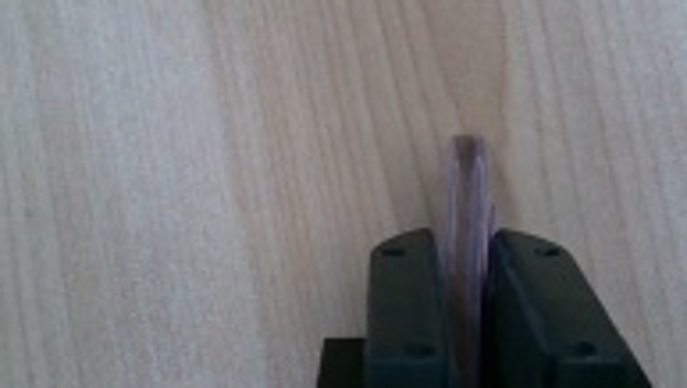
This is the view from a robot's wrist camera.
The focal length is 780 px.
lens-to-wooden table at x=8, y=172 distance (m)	0.12
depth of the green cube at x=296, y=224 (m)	No green cube in this image.
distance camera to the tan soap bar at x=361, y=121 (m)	No tan soap bar visible.
